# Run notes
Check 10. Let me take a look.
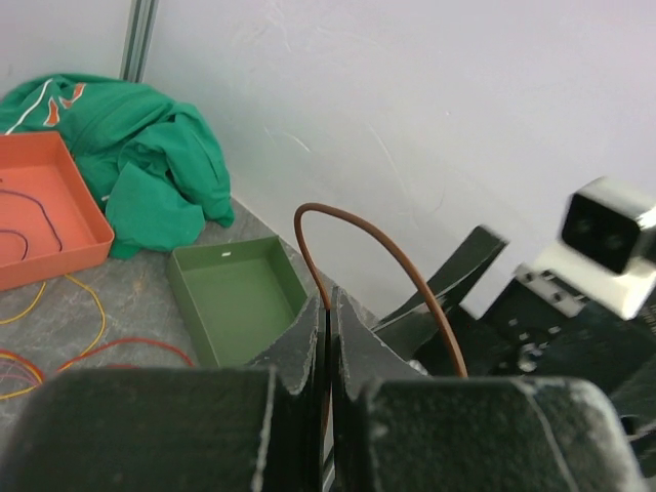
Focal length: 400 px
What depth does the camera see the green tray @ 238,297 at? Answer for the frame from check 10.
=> About 652 mm
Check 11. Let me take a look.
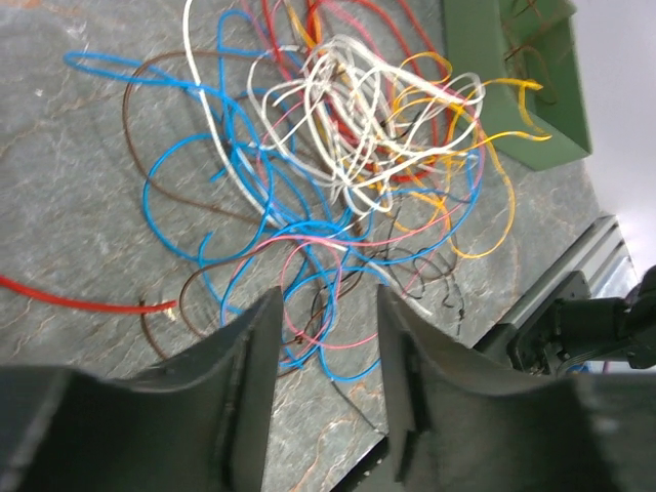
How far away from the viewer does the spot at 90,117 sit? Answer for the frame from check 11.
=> About 192 mm
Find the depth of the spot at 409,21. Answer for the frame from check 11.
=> About 377 mm
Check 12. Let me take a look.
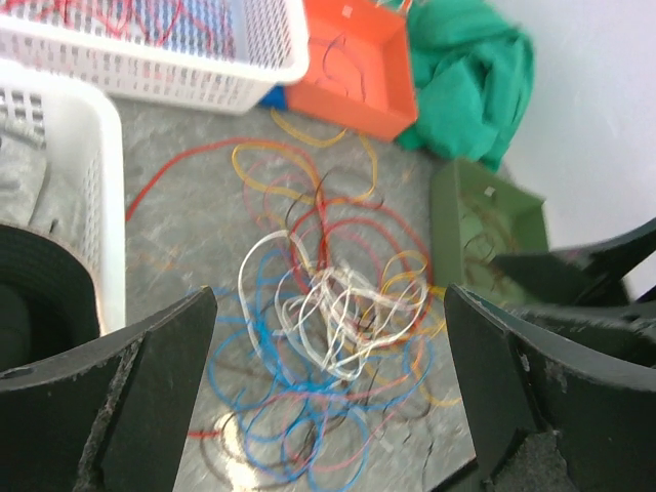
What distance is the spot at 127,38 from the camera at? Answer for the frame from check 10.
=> About 727 mm
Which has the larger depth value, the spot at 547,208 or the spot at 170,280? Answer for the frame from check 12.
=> The spot at 547,208
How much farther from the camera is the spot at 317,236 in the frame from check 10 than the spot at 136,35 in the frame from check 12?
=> 364 mm
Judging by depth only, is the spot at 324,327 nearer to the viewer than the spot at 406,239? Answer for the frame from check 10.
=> Yes
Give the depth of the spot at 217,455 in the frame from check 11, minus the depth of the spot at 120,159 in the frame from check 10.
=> -540 mm
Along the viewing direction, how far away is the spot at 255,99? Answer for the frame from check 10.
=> About 710 mm
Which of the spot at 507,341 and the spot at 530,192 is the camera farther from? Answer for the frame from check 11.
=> The spot at 530,192
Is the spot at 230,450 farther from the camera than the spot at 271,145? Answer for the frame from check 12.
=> No
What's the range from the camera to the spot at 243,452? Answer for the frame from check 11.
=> About 79 mm
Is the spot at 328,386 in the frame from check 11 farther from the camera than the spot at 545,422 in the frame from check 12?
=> Yes
